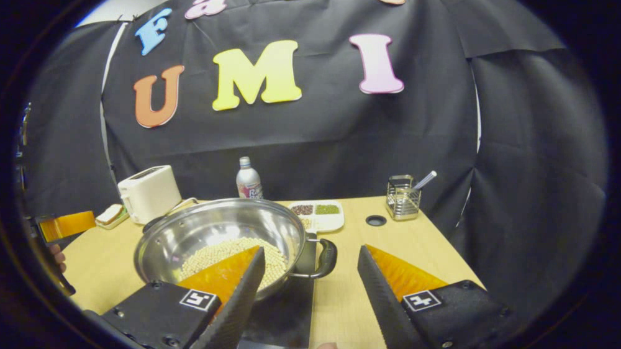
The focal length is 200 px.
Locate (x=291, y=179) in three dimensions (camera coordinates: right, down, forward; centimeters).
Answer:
(-7.3, 2.0, 76.7)

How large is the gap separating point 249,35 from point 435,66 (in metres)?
0.772

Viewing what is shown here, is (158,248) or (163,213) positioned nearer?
(158,248)

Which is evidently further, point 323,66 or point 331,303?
point 323,66

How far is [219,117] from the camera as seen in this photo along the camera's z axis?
0.716m

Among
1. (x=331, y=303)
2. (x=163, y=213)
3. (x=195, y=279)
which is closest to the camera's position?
(x=195, y=279)

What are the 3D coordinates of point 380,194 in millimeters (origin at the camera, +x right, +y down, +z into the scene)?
(276, 87, 748)

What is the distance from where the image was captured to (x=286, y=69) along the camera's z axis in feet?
2.155

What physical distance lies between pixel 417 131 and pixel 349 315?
0.693 meters

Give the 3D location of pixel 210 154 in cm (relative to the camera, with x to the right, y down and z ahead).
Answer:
(-41.8, -9.4, 75.8)

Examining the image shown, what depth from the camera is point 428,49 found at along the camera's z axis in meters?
0.539

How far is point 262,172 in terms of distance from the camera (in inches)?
30.24

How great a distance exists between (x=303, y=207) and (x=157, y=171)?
21.04 inches

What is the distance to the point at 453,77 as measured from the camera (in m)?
0.552

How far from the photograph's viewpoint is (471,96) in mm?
554

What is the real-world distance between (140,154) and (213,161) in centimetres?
50.0

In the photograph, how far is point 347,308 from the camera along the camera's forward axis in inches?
8.92

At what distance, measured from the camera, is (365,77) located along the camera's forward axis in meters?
0.620

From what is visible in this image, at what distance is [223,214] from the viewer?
0.359 meters

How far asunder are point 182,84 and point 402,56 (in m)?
0.920

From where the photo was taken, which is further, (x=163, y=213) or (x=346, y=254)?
(x=163, y=213)

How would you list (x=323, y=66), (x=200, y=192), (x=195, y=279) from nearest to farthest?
(x=195, y=279), (x=323, y=66), (x=200, y=192)

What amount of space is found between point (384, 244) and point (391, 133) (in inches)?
18.49
